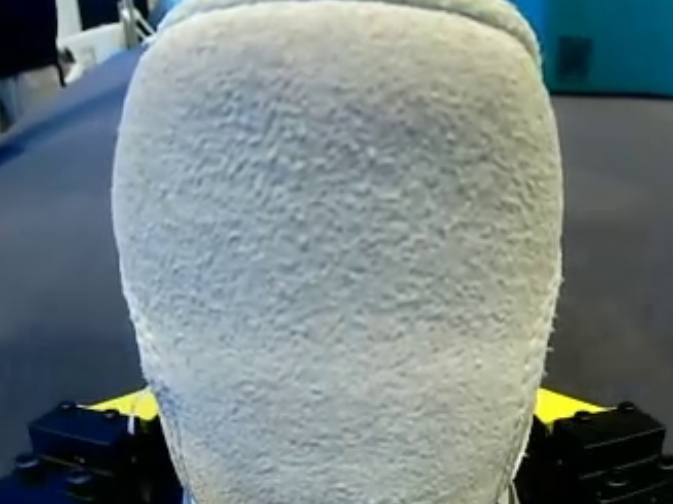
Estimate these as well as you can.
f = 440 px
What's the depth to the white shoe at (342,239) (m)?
0.052 m
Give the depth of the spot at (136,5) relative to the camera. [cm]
356.2 cm
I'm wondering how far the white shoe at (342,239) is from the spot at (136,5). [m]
4.771 m
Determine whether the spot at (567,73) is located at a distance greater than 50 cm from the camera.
no
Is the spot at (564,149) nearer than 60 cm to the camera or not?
yes
